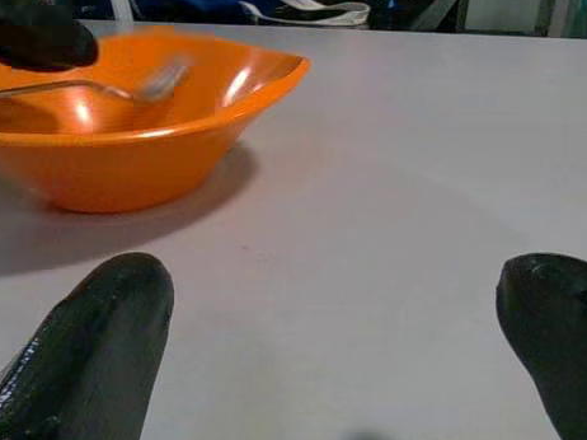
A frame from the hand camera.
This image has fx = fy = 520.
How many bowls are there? One
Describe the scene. An orange bowl with a metal utensil in it sits at the left of a plain, pale tabletop. Dark gripper fingers reach in from the edges of the view. Behind the table is a cluttered background with something blue and a white strap-like item.
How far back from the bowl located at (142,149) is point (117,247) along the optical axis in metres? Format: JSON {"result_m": 0.032}
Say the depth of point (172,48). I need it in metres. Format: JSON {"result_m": 0.318}
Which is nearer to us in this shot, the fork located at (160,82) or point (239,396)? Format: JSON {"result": "point (239,396)"}
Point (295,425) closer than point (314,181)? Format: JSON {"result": true}
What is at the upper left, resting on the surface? An orange bowl
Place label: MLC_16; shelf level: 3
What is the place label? MLC_16
